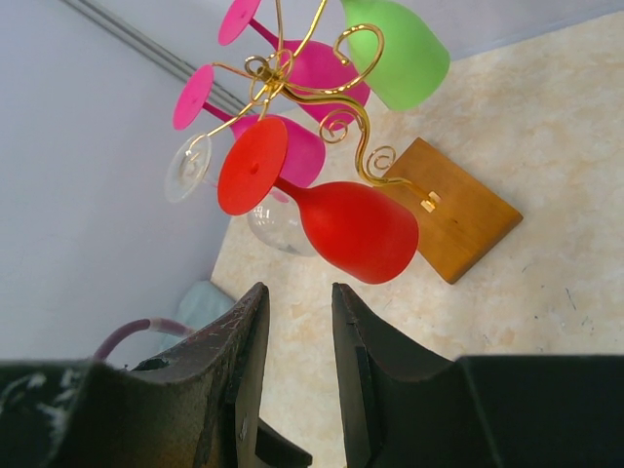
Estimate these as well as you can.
further back: point (556, 351) or point (127, 314) = Point (127, 314)
extra camera distance point (257, 271) compared to point (472, 195) = 296mm
far object point (324, 194) vs point (292, 340) = Point (292, 340)
direct distance point (257, 271)–point (317, 439) = 350mm
